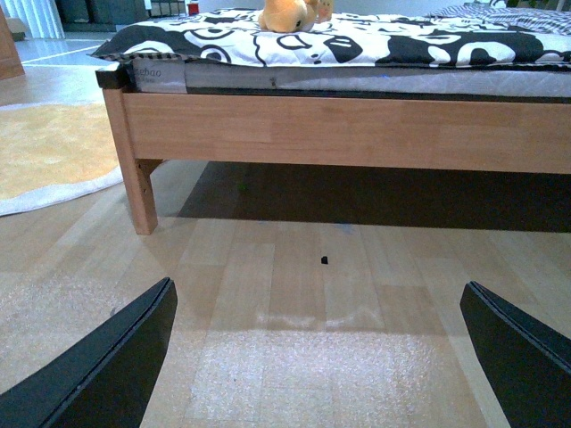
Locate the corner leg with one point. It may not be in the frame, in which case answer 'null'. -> (134, 169)
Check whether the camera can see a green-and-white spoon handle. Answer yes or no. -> No.
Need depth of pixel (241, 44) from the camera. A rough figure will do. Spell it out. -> Seventy-four centimetres.
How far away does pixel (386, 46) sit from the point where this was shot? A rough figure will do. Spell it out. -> Seventy-five centimetres.
